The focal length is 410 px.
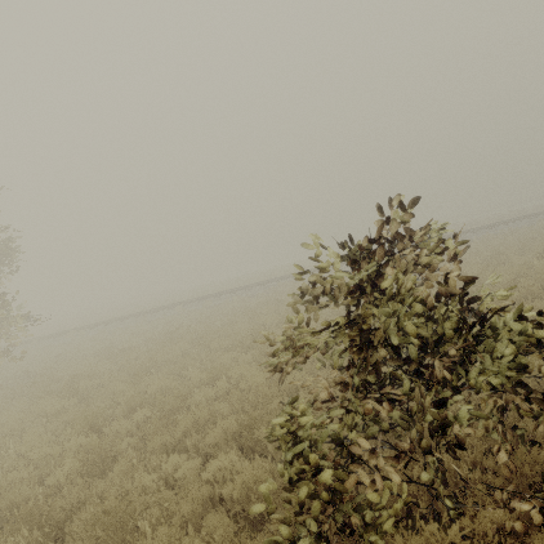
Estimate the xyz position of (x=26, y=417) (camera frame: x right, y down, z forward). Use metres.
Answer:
(-5.99, 3.60, 10.98)

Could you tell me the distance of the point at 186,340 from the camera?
15.6 m

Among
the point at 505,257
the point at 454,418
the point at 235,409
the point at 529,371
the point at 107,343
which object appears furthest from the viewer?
the point at 107,343

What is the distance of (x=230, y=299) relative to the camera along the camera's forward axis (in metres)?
27.1

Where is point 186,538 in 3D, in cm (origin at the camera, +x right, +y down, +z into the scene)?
(-81, 259, 415)

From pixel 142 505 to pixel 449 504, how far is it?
11.9ft

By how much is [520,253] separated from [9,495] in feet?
57.3

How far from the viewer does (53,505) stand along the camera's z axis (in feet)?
18.9

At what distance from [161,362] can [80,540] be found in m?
9.21

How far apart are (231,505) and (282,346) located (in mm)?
2536

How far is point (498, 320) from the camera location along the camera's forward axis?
10.0 ft

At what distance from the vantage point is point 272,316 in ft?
50.1

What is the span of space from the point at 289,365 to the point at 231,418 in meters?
3.93

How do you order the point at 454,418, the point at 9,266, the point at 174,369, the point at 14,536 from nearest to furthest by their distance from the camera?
the point at 454,418, the point at 14,536, the point at 174,369, the point at 9,266

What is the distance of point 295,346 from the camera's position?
3.87 meters

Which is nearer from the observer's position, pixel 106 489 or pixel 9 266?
pixel 106 489

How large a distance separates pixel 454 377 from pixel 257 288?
24.7 meters

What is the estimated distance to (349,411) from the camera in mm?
3527

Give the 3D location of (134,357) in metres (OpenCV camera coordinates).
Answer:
(-4.69, 3.01, 15.04)

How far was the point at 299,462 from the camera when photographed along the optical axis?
3467 millimetres

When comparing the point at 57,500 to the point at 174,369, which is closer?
the point at 57,500

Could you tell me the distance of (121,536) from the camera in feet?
16.5
